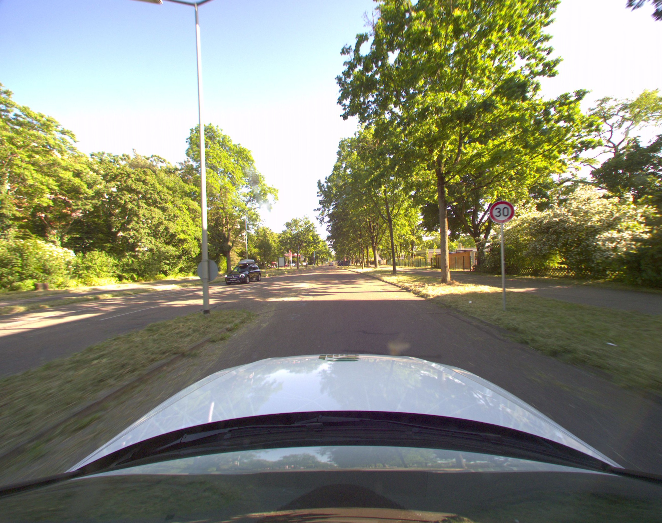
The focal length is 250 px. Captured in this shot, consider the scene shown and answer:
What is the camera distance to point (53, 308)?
1093 cm

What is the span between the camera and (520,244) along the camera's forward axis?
51.7 feet

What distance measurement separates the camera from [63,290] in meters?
16.5

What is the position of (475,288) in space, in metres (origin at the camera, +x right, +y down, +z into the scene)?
(5.80, 1.18, 10.30)

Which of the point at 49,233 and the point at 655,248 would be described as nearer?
the point at 655,248

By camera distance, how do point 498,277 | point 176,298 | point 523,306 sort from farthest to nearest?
point 498,277, point 176,298, point 523,306

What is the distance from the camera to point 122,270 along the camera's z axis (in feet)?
81.1

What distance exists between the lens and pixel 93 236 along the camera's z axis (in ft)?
89.0

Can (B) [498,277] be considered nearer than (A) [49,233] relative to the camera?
Yes

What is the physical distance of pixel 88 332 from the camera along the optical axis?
595cm

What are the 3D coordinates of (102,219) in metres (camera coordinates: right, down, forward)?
(-25.30, -4.32, 26.86)

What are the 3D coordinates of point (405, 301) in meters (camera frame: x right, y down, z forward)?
(2.54, 1.50, 9.03)

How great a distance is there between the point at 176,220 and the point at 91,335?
27.6 meters

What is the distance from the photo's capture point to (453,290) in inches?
404

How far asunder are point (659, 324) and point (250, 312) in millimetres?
8797

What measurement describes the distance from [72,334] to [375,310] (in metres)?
7.75

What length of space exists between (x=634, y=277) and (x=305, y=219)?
195 ft

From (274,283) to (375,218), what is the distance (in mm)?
26827

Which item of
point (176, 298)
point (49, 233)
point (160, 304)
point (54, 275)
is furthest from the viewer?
point (49, 233)

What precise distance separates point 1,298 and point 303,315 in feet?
59.1

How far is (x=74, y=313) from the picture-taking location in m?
9.13

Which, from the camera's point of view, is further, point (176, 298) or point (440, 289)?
point (176, 298)

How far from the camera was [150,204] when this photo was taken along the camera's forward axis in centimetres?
2667
